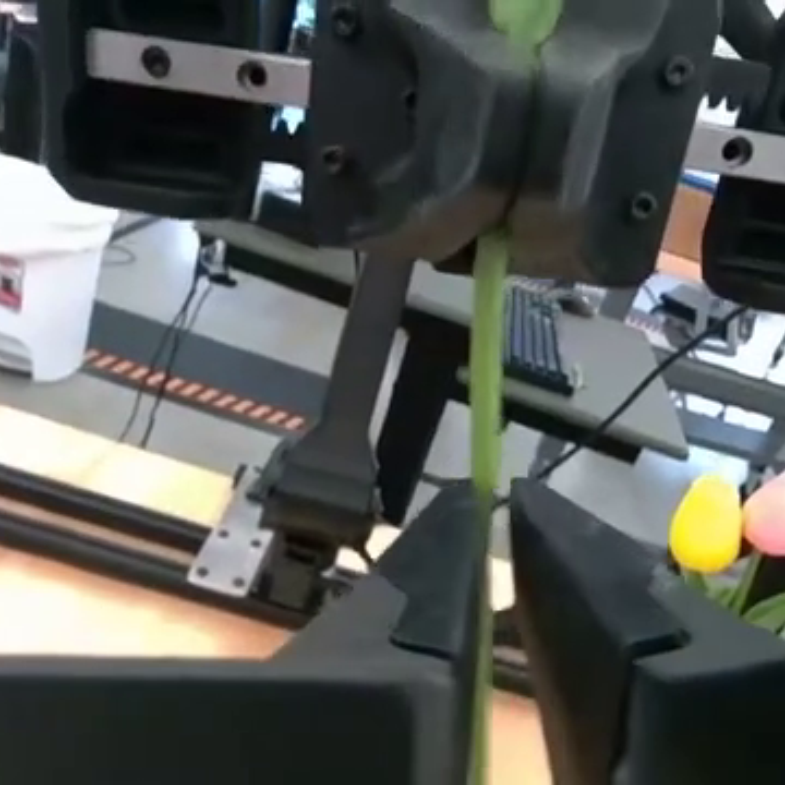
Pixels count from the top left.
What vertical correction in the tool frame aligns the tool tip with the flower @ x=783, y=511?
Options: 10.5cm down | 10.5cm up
10.5cm down
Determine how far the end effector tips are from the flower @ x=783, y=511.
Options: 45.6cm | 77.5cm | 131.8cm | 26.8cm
26.8cm
